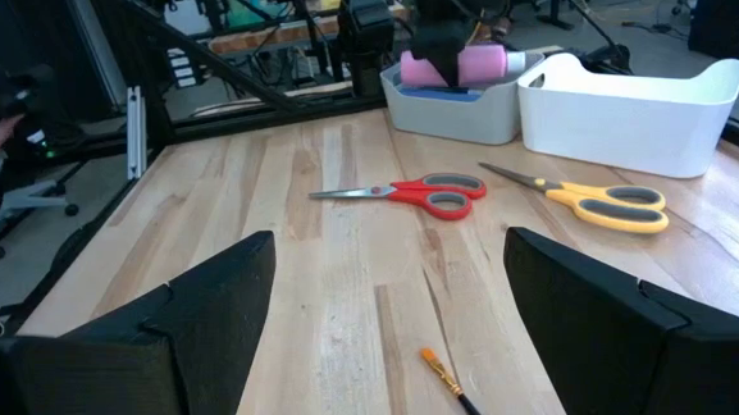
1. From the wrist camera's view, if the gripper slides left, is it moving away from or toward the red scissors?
away from
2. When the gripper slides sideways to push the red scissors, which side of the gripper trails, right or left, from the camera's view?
left
